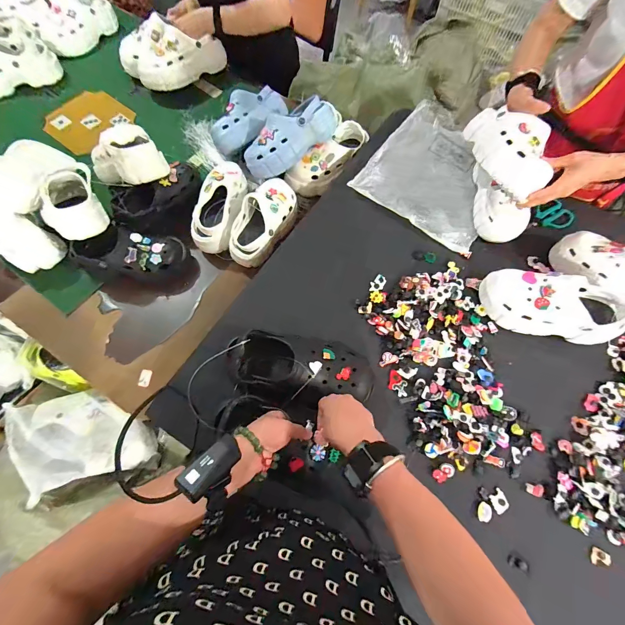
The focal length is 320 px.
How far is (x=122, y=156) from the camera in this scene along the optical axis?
2.260ft

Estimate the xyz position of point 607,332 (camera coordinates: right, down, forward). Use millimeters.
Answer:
(556, 38, 602)

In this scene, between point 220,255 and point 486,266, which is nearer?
point 486,266

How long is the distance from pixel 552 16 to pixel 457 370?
2.388ft

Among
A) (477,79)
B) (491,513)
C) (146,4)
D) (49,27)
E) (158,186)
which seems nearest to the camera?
(491,513)

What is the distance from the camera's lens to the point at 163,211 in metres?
0.788

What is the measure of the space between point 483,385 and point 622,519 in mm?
300

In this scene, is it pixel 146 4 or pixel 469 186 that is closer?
pixel 469 186

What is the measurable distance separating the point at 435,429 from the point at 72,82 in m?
1.425

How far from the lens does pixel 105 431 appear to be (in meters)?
0.858

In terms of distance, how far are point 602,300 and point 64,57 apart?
154.4 centimetres

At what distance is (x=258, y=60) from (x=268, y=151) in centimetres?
50.6

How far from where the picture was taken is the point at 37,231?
705mm

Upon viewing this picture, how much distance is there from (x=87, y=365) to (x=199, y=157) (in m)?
0.629

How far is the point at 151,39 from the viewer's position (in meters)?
0.925

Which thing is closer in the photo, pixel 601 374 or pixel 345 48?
pixel 601 374

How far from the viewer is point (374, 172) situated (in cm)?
77.2

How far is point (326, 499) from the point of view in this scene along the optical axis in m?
0.482

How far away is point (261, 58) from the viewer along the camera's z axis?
104.6cm

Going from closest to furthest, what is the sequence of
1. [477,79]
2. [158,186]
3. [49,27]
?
[158,186]
[49,27]
[477,79]

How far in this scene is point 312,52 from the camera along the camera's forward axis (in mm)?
1340

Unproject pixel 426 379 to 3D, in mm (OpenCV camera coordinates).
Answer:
(222, 130, 620)

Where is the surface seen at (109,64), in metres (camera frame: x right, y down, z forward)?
(-0.689, -0.841, 1.084)
